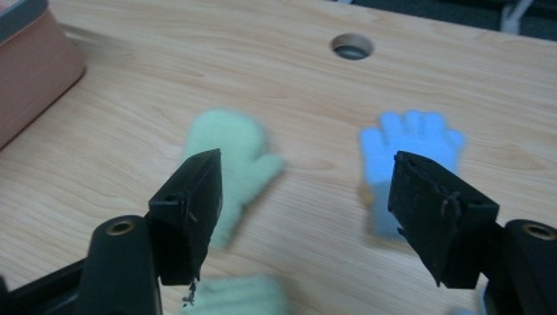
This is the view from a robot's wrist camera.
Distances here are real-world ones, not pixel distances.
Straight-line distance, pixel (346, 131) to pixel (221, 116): 11 cm.
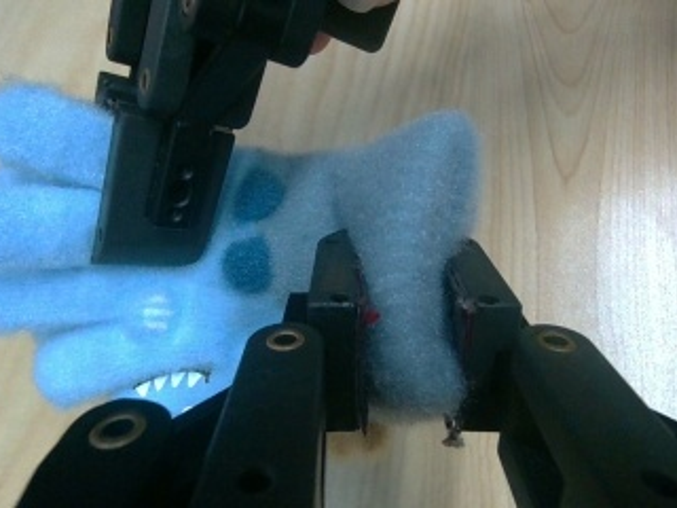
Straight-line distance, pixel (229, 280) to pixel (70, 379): 4 cm.
